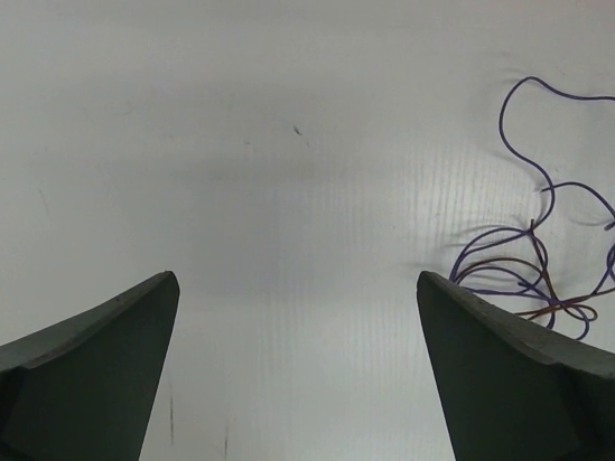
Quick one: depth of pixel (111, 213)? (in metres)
0.296 m.
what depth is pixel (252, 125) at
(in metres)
Maybe 0.280 m.
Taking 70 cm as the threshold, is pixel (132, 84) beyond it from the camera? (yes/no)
No
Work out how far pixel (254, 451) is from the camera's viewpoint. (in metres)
Close to 0.313 m.
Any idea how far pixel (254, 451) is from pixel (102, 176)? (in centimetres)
About 22.1 cm, straight-line.
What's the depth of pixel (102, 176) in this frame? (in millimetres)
I'd estimate 293 mm.
